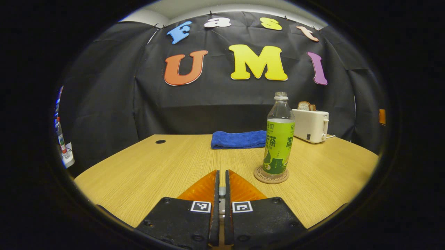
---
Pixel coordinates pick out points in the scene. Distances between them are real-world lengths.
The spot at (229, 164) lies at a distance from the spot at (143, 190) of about 242 mm.
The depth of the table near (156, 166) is 266 mm.
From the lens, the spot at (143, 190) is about 157 mm away.
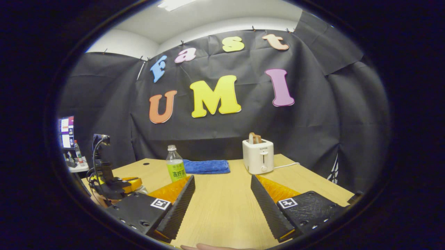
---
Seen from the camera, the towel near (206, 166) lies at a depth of 583 mm.
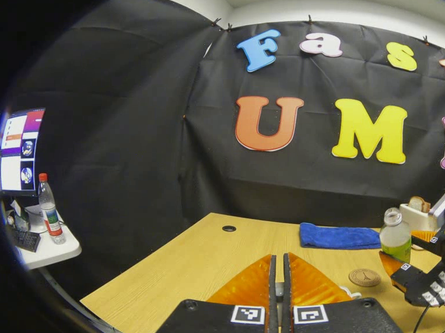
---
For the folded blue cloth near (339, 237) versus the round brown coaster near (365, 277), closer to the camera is the round brown coaster.
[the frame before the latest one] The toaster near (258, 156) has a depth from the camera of 449 mm.
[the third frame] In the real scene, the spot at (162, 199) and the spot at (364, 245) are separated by 879 mm, point to point.
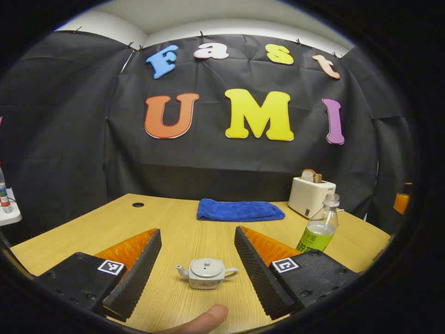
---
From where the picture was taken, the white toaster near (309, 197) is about 487 mm away.
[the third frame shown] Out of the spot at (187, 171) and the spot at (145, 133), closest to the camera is the spot at (145, 133).
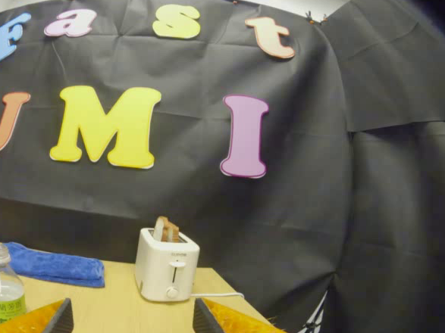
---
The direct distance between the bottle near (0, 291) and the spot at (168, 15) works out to 1232 mm.
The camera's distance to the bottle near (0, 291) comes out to 146 mm.
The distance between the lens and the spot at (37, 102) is 689 mm.
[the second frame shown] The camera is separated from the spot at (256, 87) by 674 mm.
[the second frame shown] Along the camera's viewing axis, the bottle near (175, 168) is 319 mm out.
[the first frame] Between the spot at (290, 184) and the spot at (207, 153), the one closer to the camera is the spot at (290, 184).
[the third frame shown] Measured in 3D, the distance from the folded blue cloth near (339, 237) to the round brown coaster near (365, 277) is 252 mm.
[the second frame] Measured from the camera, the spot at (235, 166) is 601 mm away.
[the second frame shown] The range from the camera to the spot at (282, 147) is 662 mm.
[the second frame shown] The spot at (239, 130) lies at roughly 706 mm from the camera.
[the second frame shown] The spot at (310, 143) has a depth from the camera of 556 mm.
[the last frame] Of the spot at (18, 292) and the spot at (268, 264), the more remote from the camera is the spot at (268, 264).
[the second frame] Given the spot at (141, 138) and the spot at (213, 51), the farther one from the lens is the spot at (141, 138).
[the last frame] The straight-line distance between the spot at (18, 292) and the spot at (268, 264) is 722 mm.
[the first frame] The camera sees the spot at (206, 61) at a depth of 579 mm.
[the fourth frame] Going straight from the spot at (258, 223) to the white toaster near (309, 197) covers 227 mm.
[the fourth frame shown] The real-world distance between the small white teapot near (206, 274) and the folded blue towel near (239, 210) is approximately 402 mm.
